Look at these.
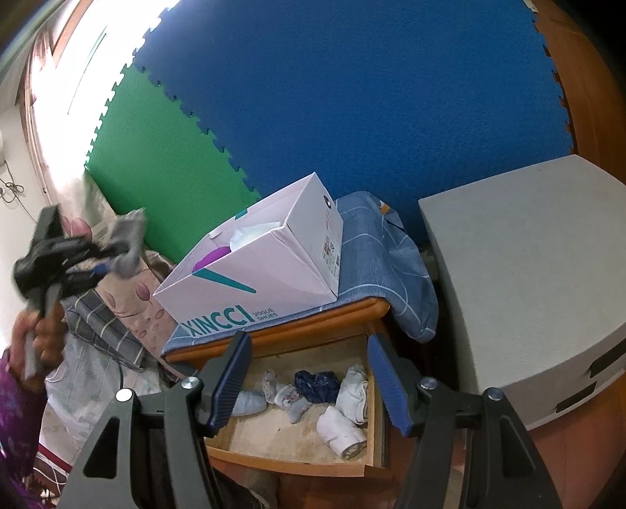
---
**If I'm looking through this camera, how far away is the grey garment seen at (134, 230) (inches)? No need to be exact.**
10

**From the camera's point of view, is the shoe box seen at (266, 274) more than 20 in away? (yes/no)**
No

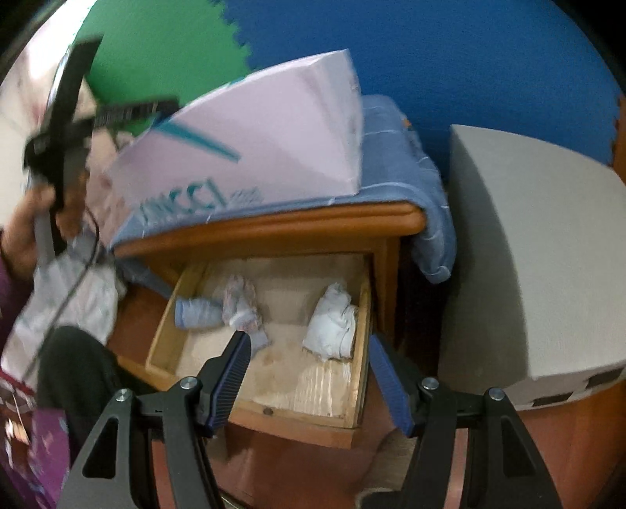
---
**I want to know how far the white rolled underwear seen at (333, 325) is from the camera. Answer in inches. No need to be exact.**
13

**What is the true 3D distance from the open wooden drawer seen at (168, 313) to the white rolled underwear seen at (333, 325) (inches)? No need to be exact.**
12

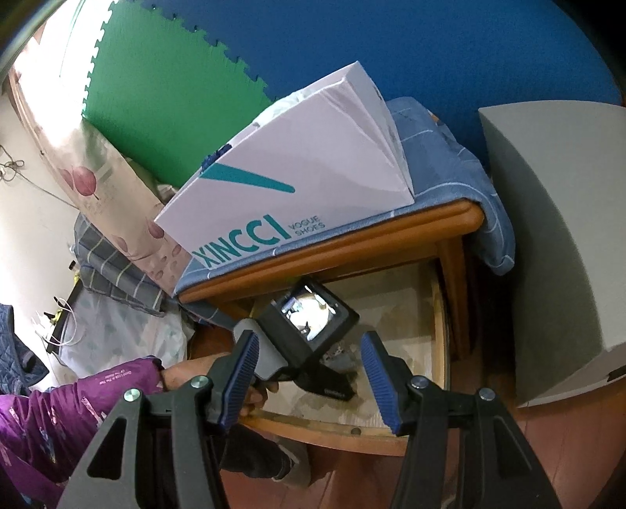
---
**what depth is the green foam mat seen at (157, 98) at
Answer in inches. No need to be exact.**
19

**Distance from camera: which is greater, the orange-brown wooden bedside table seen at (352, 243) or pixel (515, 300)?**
pixel (515, 300)

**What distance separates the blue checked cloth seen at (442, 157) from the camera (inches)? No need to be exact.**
8

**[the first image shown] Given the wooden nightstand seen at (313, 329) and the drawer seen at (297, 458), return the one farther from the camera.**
drawer

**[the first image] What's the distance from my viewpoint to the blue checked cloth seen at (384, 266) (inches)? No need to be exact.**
12

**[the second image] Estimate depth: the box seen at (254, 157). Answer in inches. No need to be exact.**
7

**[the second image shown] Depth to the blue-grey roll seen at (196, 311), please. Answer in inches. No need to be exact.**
16

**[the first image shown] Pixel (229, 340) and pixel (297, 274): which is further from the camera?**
pixel (229, 340)

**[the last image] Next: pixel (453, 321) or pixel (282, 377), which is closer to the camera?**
pixel (282, 377)

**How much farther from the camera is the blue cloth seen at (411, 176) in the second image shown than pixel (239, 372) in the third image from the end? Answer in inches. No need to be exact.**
4

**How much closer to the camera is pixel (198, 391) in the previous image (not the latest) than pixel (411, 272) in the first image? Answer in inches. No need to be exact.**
13

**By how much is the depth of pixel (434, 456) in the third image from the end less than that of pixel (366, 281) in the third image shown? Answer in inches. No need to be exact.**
16

